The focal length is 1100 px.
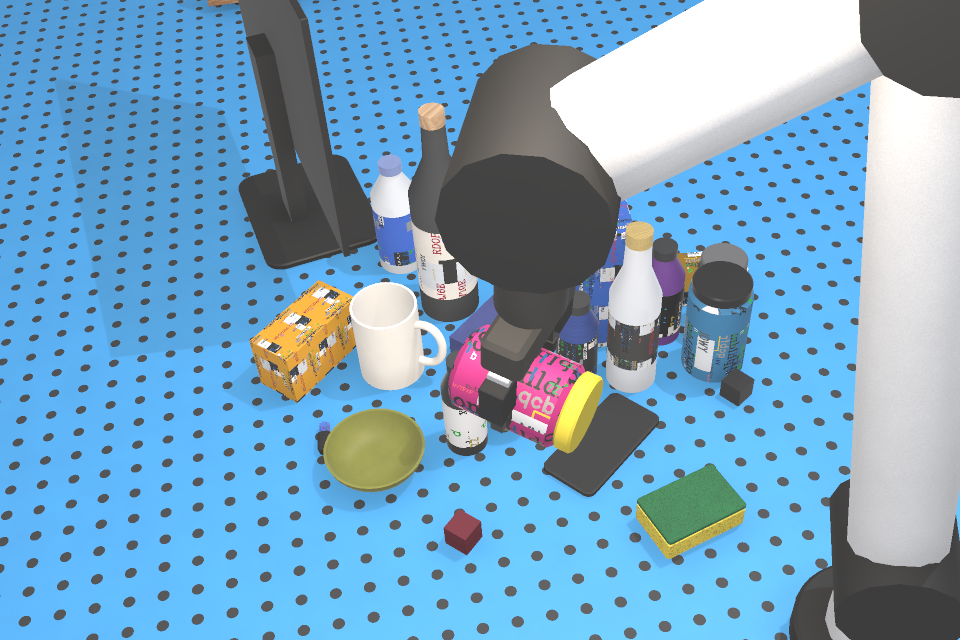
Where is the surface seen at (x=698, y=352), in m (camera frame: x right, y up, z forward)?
(0.258, -0.038, 1.294)

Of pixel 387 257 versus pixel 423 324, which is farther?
pixel 387 257

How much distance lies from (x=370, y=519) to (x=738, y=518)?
0.40 metres

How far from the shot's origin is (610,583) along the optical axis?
44.87 inches

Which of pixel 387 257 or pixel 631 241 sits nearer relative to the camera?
pixel 631 241

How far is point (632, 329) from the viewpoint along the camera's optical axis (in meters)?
1.25

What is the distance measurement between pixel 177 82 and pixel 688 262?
37.59 inches

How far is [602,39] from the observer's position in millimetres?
1892

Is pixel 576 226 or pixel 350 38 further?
pixel 350 38

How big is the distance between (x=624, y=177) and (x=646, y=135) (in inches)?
1.25

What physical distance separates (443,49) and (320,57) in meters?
0.21

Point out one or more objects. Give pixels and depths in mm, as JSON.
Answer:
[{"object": "bottle", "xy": [435, 266], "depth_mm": 1357}, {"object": "cube", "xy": [736, 387], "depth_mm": 1284}]

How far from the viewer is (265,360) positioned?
1.32 m

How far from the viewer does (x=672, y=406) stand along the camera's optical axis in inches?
51.33

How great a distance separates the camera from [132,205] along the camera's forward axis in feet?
5.36

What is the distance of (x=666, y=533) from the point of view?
113.9 centimetres

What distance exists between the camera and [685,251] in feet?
4.91

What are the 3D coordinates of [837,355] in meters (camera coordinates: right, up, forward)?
(0.439, -0.044, 1.347)
